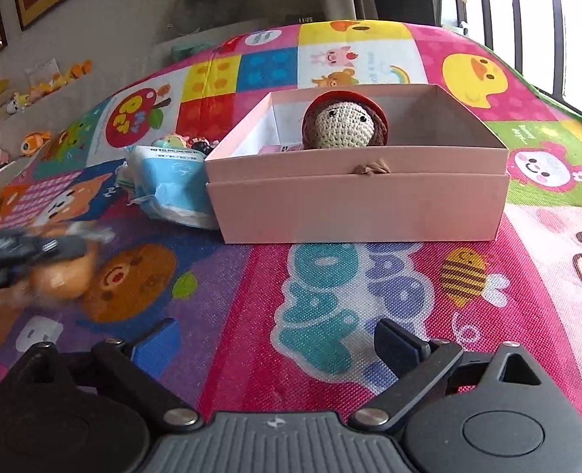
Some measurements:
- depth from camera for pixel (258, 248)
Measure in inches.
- 9.1 in
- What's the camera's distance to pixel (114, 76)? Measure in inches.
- 45.2 in
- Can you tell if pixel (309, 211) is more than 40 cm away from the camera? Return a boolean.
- False
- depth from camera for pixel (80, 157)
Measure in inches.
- 20.4 in
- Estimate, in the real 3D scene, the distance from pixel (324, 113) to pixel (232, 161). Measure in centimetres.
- 10.5 cm
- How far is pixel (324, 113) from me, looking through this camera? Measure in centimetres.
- 25.9 cm
